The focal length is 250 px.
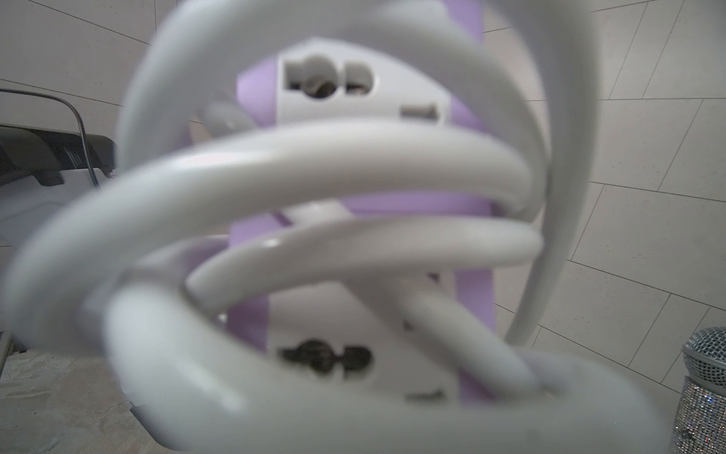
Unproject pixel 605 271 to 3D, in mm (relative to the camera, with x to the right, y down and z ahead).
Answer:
(443, 52, 445)

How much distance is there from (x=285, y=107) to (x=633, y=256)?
23.80 inches

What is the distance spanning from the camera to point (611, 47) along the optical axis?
0.42 m

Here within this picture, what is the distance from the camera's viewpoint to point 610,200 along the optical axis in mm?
435

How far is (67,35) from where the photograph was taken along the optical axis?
18.44 inches

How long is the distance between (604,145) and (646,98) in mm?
72

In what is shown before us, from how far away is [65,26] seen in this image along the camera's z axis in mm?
465

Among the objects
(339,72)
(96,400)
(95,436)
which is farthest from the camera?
(96,400)

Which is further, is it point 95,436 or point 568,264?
point 568,264

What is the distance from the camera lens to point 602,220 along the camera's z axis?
0.44 meters

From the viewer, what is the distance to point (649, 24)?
1.297ft

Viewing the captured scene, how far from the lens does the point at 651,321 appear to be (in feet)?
1.35

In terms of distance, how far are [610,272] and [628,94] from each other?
0.904 feet

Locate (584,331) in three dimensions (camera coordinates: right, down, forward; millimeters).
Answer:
(427, 159, 467)

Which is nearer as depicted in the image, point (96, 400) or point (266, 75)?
point (266, 75)

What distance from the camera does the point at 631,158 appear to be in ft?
1.36

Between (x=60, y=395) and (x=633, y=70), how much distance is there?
3.473ft

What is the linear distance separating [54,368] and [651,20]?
1.14 metres

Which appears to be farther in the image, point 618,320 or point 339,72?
point 618,320

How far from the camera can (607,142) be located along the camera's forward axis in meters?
0.43

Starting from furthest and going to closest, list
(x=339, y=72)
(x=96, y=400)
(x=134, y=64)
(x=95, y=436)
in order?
(x=134, y=64)
(x=96, y=400)
(x=95, y=436)
(x=339, y=72)

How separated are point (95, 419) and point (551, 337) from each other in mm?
805

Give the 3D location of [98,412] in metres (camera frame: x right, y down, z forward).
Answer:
(-0.409, 0.258, 0.406)
